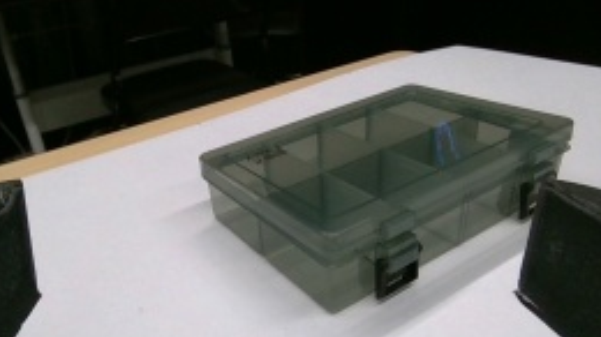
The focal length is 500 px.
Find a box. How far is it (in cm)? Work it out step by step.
Pixel: (352, 190)
Edges: (245, 241), (570, 133)
Apparent span = sqrt((570 - 245)^2 + (241 - 133)^2) = 342 px
Physical span: about 20.9 cm
Distance = focal length * physical span / apparent span = 500 * 20.9 / 342 = 30.6 cm
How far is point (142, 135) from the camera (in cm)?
55.0
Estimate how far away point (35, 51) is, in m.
1.712
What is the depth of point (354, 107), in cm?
38.4
